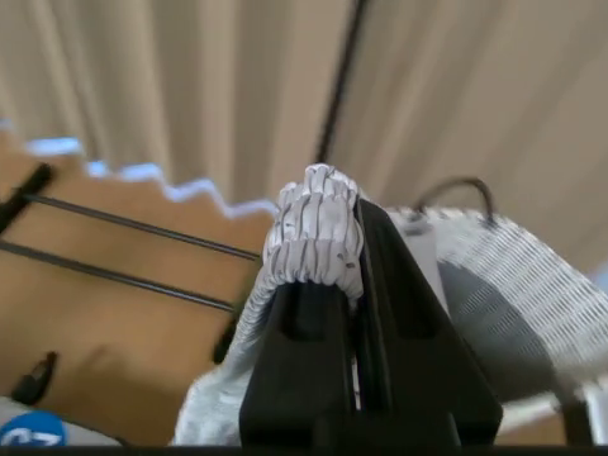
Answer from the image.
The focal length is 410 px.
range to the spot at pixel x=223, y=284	101.1 cm.
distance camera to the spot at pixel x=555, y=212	100.9 cm.
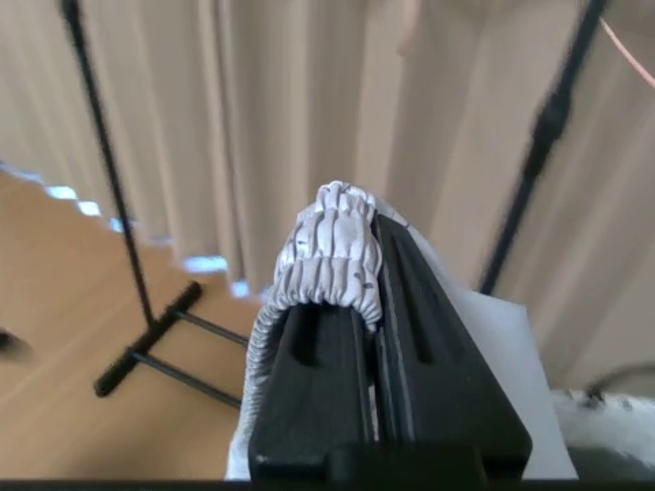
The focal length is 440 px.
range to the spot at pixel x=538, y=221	81.5 cm.
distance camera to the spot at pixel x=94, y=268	131.8 cm.
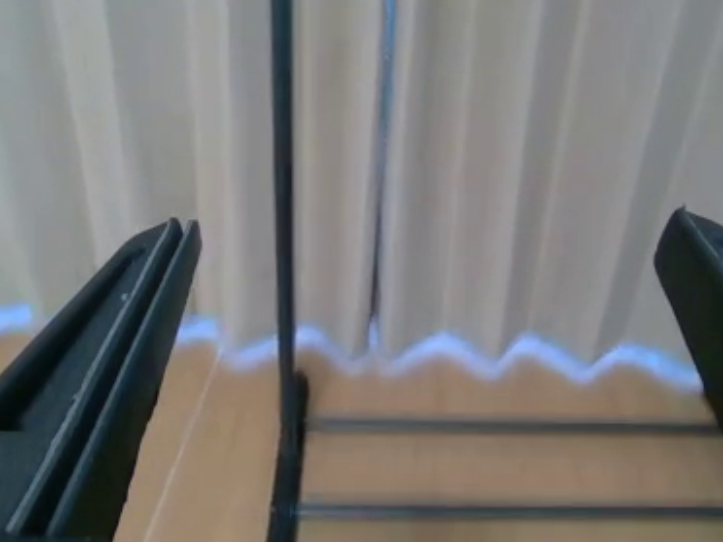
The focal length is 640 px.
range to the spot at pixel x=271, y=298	117.0 cm.
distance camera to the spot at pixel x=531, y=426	105.8 cm.
